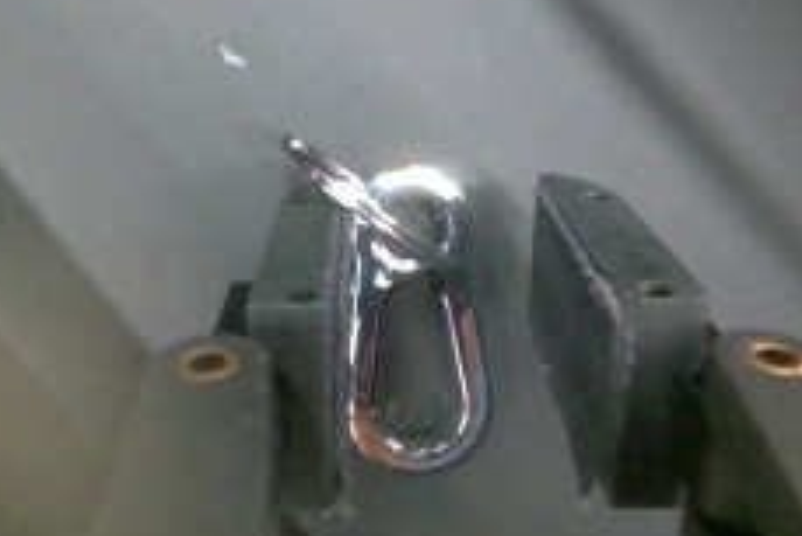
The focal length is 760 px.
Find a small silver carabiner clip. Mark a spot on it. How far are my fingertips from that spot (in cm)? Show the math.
Where the fingertips would meet: pixel (436, 254), depth ≈ 11.2 cm
Small silver carabiner clip: pixel (401, 253), depth ≈ 12.2 cm
Ahead = object depth − fingertip depth = 12.2 − 11.2 = 1.0 cm
Right of the fingertips ≈ -0.5 cm
Down from the fingertips ≈ 0.1 cm
Straight-line distance = √(ahead² + right² + down²) = √(1.0² + (-0.5)² + 0.1²) = 1.1 cm
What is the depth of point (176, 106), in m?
0.121
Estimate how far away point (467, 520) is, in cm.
12.6
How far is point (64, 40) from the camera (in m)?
0.120
